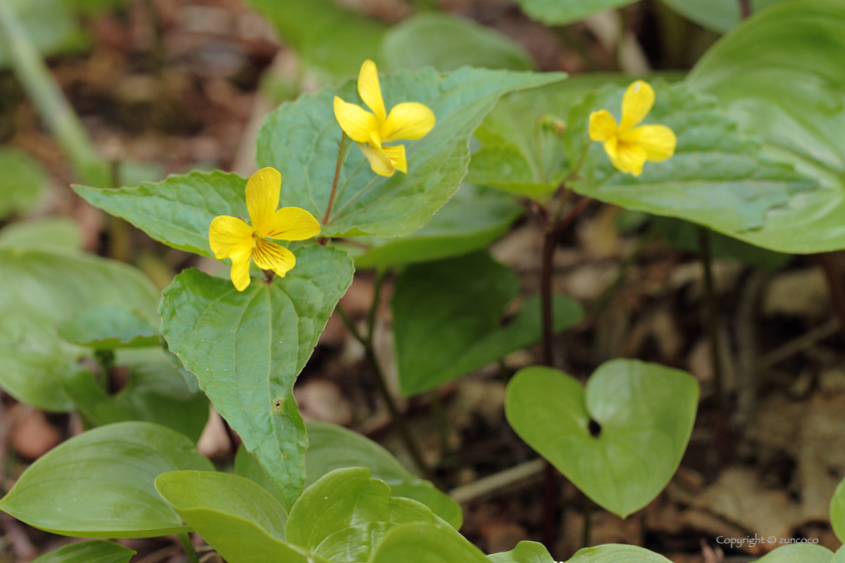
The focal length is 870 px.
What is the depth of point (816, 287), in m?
0.263
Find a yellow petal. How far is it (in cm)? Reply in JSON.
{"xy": [263, 196], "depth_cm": 15.2}
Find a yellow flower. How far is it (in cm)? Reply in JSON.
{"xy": [261, 230], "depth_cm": 15.5}
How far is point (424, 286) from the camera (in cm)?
23.4
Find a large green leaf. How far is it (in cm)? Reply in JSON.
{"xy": [359, 185], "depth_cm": 17.7}
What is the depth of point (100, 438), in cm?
17.2
